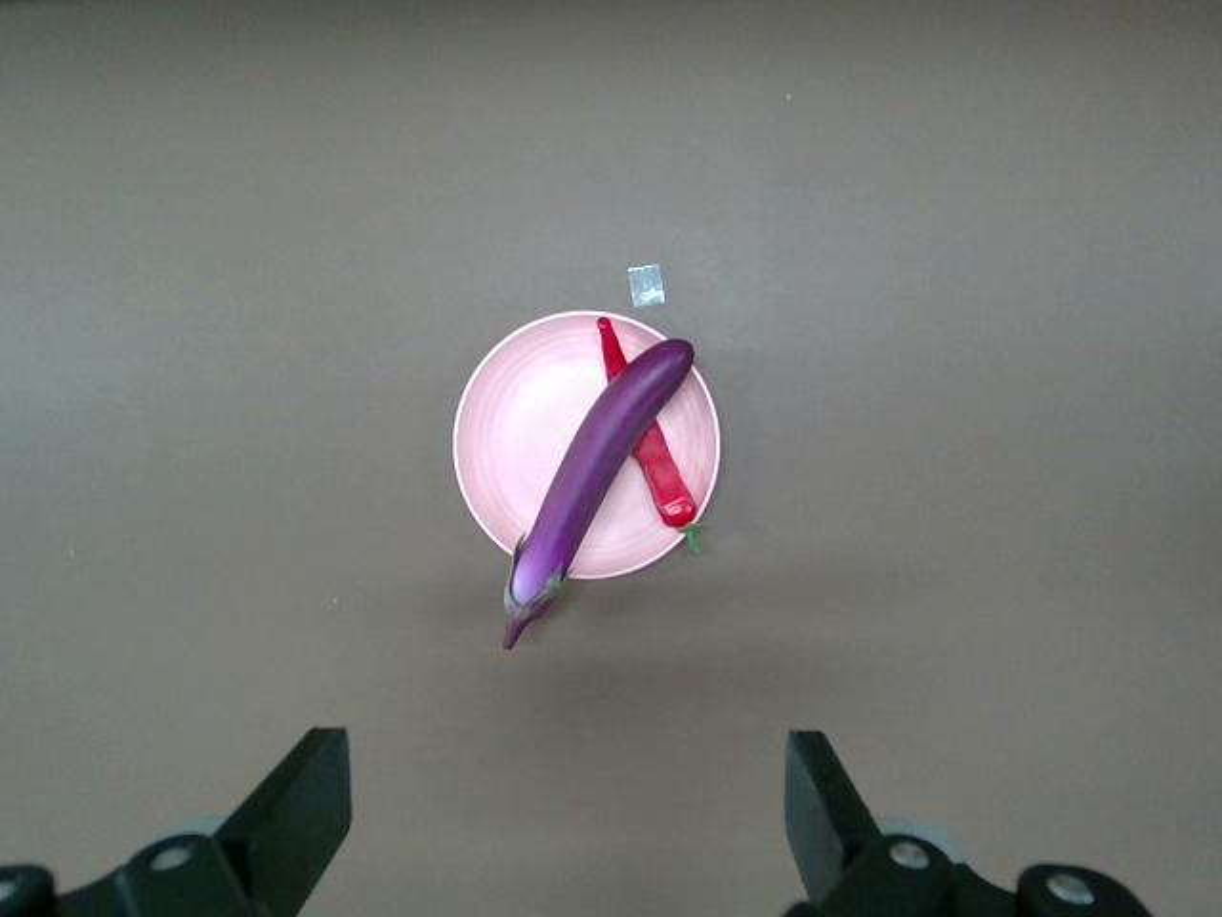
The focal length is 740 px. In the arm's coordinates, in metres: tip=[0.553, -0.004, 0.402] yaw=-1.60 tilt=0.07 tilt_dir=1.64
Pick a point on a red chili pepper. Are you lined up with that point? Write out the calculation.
Red chili pepper: at (673, 497)
Going straight down, the gripper lands at: (640, 499)
Error right in the picture ≈ 0.024 m
Error up in the picture ≈ 0.005 m
Picture right, in the arm's axes = (cos(yaw), sin(yaw)) = (cos(-1.60), sin(-1.60)) = (-0.029, -1.000)
Picture up, in the arm's axes = (-sin(yaw), cos(yaw)) = (1.000, -0.029)
Move = error right × picture right + error up × picture up = 0.024 × (-0.029, -1.000) + 0.005 × (1.000, -0.029) = (0.004, -0.024) m
New position = tip + move = (0.553, -0.004) + (0.004, -0.024) = (0.557, -0.028) m
Length of the move = √(0.004² + (-0.024)²) = 0.024 m
Lined up (within 0.02 m)? 0.024 ≥ 0.02, so no
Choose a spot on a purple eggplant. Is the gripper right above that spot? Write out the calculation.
Purple eggplant: at (638, 392)
Going straight down, the gripper lands at: (640, 499)
Error right in the picture ≈ 0.001 m
Error up in the picture ≈ 0.079 m
Picture right, in the arm's axes = (cos(yaw), sin(yaw)) = (cos(-1.60), sin(-1.60)) = (-0.029, -1.000)
Picture up, in the arm's axes = (-sin(yaw), cos(yaw)) = (1.000, -0.029)
Move = error right × picture right + error up × picture up = 0.001 × (-0.029, -1.000) + 0.079 × (1.000, -0.029) = (0.079, -0.003) m
New position = tip + move = (0.553, -0.004) + (0.079, -0.003) = (0.632, -0.007) m
Length of the move = √(0.079² + (-0.003)²) = 0.079 m
Lined up (within 0.02 m)? 0.079 ≥ 0.02, so no
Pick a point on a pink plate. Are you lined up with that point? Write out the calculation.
Pink plate: at (531, 390)
Going straight down, the gripper lands at: (640, 499)
Error right in the picture ≈ -0.082 m
Error up in the picture ≈ 0.083 m
Picture right, in the arm's axes = (cos(yaw), sin(yaw)) = (cos(-1.60), sin(-1.60)) = (-0.029, -1.000)
Picture up, in the arm's axes = (-sin(yaw), cos(yaw)) = (1.000, -0.029)
Move = error right × picture right + error up × picture up = -0.082 × (-0.029, -1.000) + 0.083 × (1.000, -0.029) = (0.085, 0.080) m
New position = tip + move = (0.553, -0.004) + (0.085, 0.080) = (0.638, 0.076) m
Length of the move = √(0.085² + 0.080²) = 0.117 m
Lined up (within 0.02 m)? 0.117 ≥ 0.02, so no
